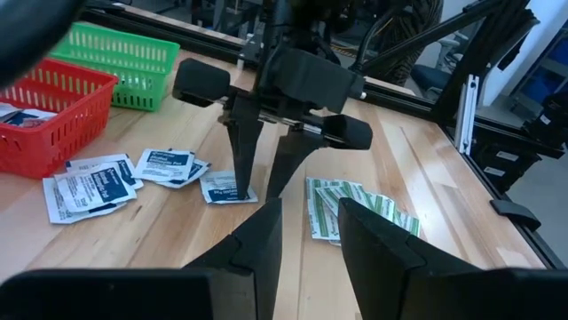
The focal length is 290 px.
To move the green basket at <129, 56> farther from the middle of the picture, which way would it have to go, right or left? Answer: left
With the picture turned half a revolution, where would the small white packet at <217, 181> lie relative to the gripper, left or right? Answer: right
